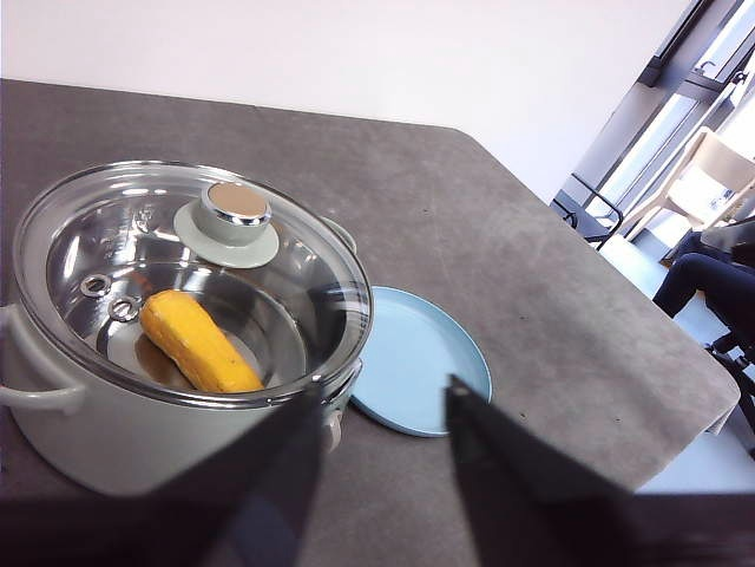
gap fingertips the lid seen at (295,312):
35.6 cm.
end effector tip to the yellow corn distance:
30.3 cm.
